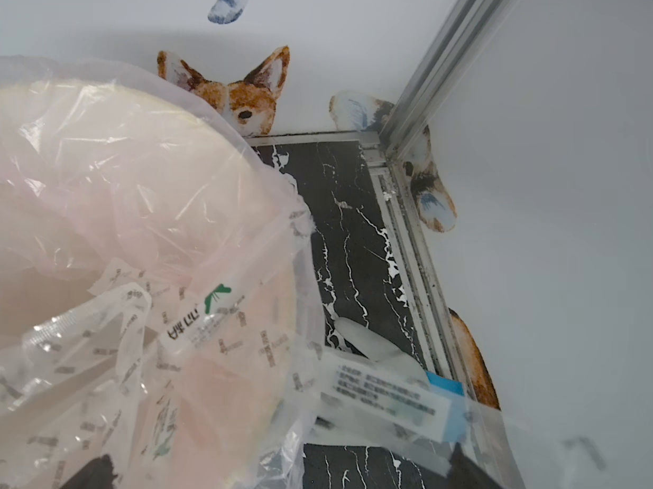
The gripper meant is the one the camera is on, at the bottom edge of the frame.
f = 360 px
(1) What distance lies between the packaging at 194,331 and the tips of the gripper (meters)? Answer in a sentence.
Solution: From the end effector fingertips to the packaging at 194,331 it is 0.075 meters.
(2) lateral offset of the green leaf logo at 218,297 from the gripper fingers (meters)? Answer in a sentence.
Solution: The arm's lateral step to align the jaws with the green leaf logo at 218,297 is 0.029 meters left.
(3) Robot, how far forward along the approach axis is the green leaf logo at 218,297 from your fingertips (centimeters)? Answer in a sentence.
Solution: Along the gripper's pointing direction, the green leaf logo at 218,297 lies ahead of the fingertips by 7.2 centimeters.
